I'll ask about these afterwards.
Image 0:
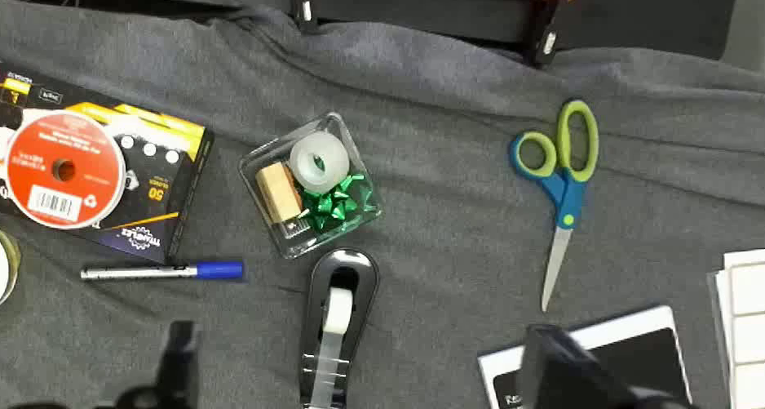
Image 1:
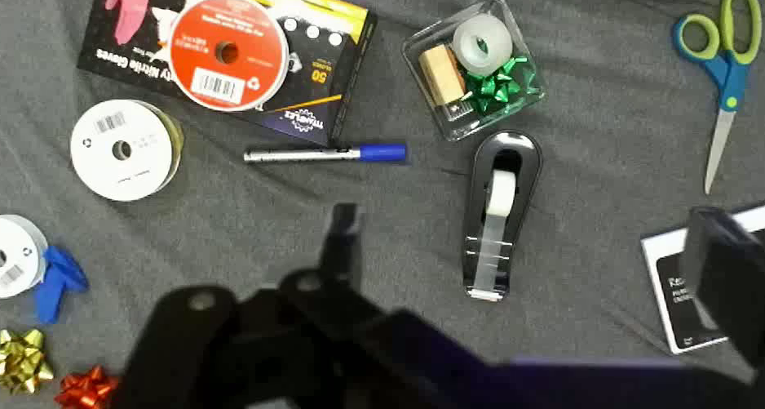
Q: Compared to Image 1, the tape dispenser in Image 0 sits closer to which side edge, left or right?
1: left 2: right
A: 1
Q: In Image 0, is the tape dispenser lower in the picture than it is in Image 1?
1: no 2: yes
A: 2
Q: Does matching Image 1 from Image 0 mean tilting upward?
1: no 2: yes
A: 1
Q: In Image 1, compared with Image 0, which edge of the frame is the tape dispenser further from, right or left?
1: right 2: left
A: 2
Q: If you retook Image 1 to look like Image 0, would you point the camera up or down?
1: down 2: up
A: 2
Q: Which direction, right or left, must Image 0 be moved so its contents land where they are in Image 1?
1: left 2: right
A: 2
